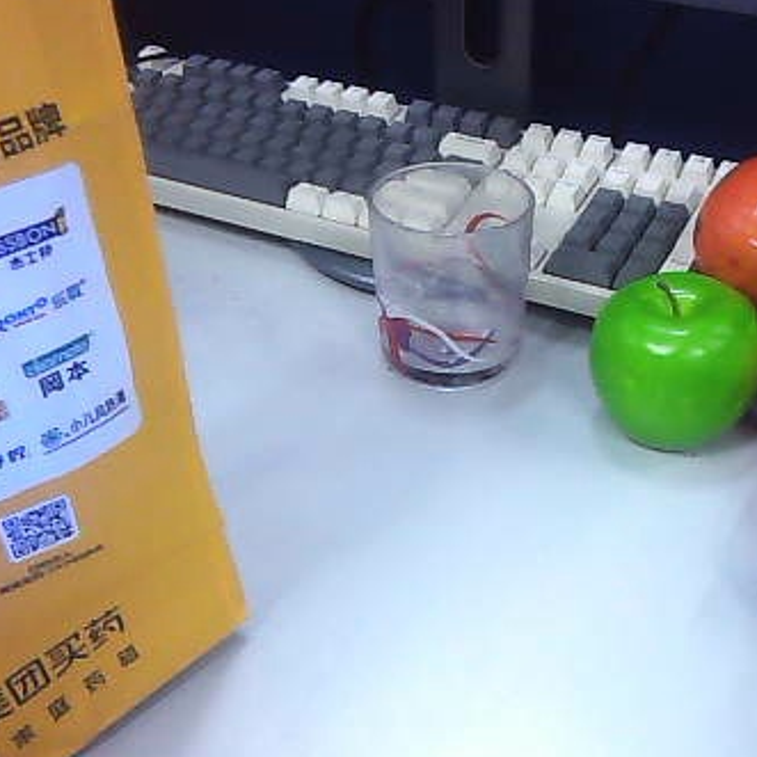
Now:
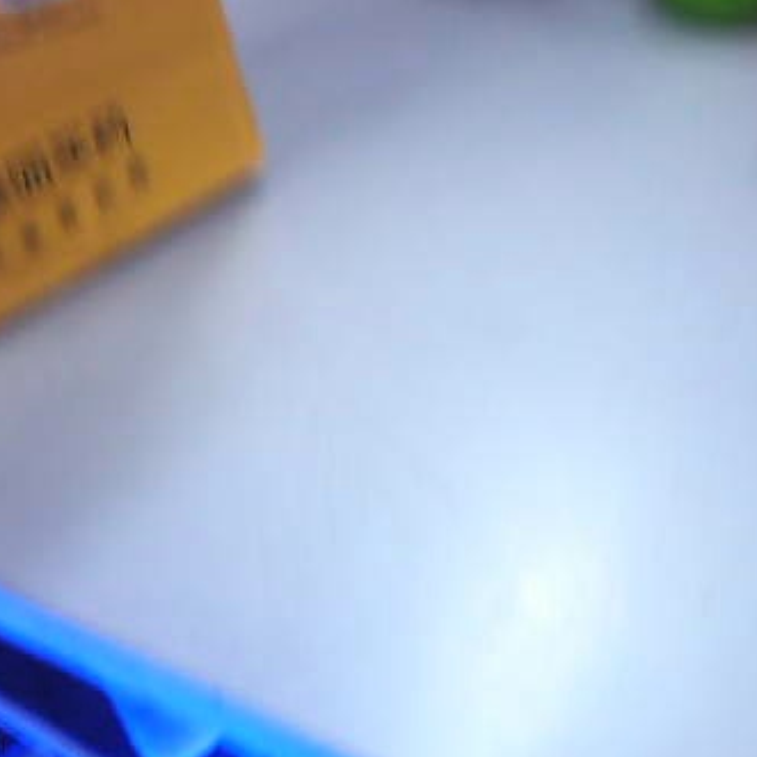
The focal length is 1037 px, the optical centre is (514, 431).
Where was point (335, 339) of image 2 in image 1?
out of view
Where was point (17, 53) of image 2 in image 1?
[25, 593]
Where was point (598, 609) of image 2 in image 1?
out of view
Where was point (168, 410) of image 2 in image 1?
out of view
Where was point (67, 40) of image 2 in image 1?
[71, 571]
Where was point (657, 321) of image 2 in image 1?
out of view
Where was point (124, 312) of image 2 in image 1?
out of view
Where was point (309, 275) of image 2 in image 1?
[280, 743]
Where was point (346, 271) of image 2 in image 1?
[314, 737]
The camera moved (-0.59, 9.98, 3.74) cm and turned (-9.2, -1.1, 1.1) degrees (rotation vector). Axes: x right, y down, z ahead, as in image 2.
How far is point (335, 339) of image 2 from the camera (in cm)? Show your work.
Match in image 1: out of view, so can't triangulate
Depth by eye: about 31.2 cm
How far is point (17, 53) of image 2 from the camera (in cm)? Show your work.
Match in image 1: (25, 593)
Lens distortion: small
Corrected for the turn = (25, 593) rotated by (9.2, 1.1, -1.1) degrees = (57, 433)
Parallax in y = 433 - 53 = 380 px
Pixels from centre = 433 - 431 = 2 px
Depth = (focal length * move down - pixels from centre * move ahead) / parallax = (1037 * 9.98 - 2 * 3.74) / 380 = (10349.26 - 7.48) / 380 = 10341.78 / 380 = 27.2 cm
